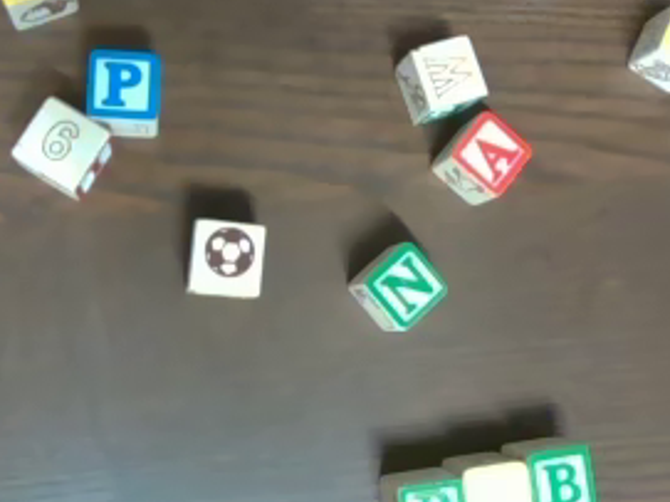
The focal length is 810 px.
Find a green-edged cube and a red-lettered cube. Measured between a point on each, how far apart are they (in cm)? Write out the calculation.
Green-edged cube: at (559, 458), depth ~ 35.6 cm
Red-lettered cube: at (488, 154), depth ~ 36.8 cm
Gap in the image plane ~ 13.9 cm
Depth gap = 36.8 - 35.6 = 1.2 cm
Total distance = sqrt(gap in the image plane**2 + depth gap**2) = sqrt(13.9**2 + 1.2**2) = 14.0 cm
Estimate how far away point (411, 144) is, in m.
0.39
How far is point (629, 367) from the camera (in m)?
0.40
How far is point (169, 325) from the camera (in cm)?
36.2
